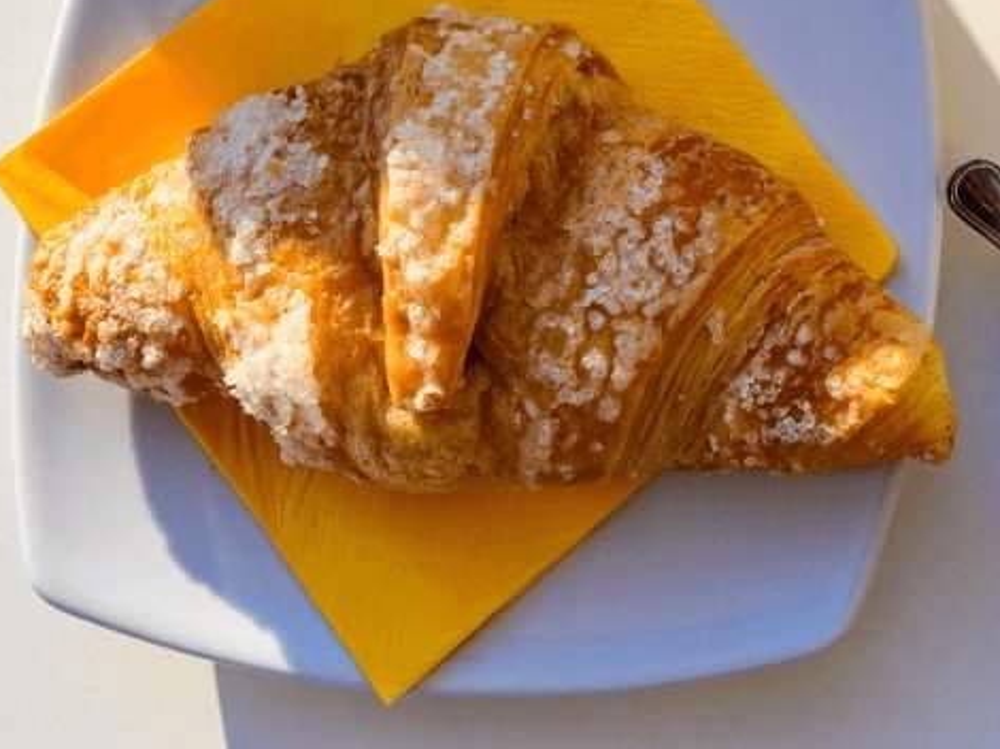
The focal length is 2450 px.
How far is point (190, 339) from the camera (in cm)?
43.9
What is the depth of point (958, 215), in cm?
47.3
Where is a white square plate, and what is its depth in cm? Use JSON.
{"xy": [679, 537], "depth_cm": 46.1}
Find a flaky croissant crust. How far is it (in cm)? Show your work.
Pixel: (490, 284)
Opposite edges: (50, 232), (937, 347)
Apparent size = √((937 - 50)² + (347 - 232)²) = 894 px
True size ≈ 15.8 cm
Depth = focal length × true size / apparent size = 2450 × 15.8 / 894 = 43.3 cm
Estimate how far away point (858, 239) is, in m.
0.460
